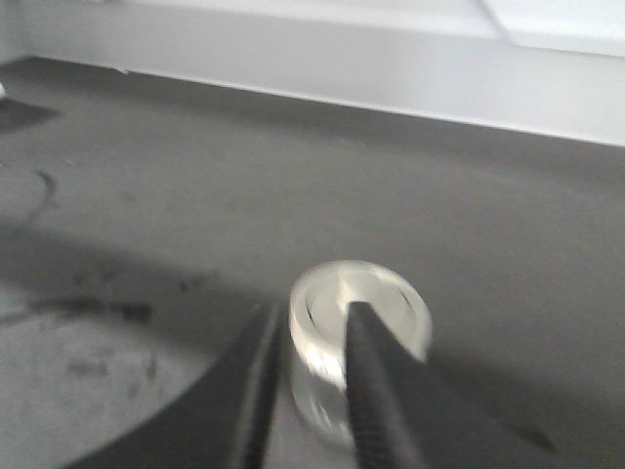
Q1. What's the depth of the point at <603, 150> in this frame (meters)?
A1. Estimated at 0.695 m.

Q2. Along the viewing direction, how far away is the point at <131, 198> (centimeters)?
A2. I'd estimate 54.5 cm.

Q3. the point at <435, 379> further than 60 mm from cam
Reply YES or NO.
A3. YES

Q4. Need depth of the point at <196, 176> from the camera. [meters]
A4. Close to 0.597 m.

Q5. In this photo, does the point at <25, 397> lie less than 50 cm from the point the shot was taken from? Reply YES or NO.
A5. YES

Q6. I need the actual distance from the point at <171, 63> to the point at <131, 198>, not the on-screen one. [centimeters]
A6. That's roughly 47.9 cm.

